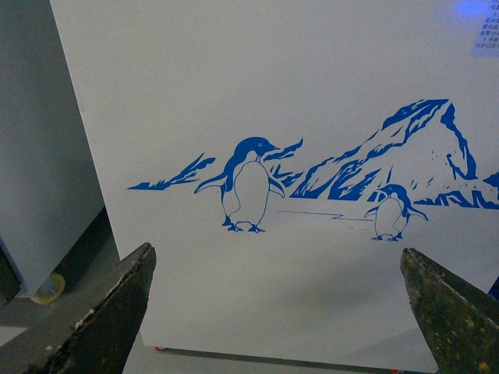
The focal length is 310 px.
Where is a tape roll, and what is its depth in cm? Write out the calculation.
Position in the image: (48, 289)
Endpoints: (42, 284), (58, 297)
Apparent span = sqrt((58 - 42)^2 + (297 - 284)^2) = 21 px
Real span: about 4.5 cm
Depth = focal length * real span / apparent span = 310 * 4.5 / 21 = 66.4 cm
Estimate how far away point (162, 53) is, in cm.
29.7
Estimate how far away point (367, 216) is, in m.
0.374
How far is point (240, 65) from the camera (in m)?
0.297
